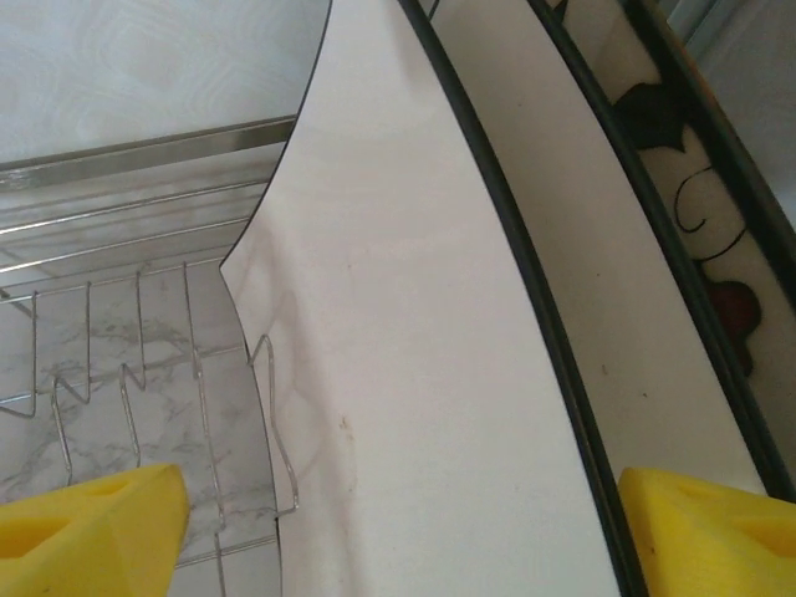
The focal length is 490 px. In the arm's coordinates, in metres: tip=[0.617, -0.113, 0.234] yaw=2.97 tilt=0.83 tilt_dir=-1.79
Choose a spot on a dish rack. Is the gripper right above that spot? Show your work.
Dish rack: at (126, 372)
Spot straight below the gripper: (389, 499)
Error right in the image ≈ -0.163 m
Error up in the image ≈ 0.075 m
Image right, in the arm's axes = (cos(yaw), sin(yaw)) = (cos(2.97), sin(2.97)) = (-0.985, 0.171)
Image up, in the arm's axes = (-sin(yaw), cos(yaw)) = (-0.171, -0.985)
Move = error right · image right + error up · image up = -0.163 · (-0.985, 0.171) + 0.075 · (-0.171, -0.985) = (0.148, -0.102) m
Target = tip + move = (0.617, -0.113) + (0.148, -0.102) = (0.765, -0.215) m
Distance to move = √(0.148² + (-0.102)²) = 0.180 m
Lined up (within 0.02 m)? 0.180 ≥ 0.02, so no
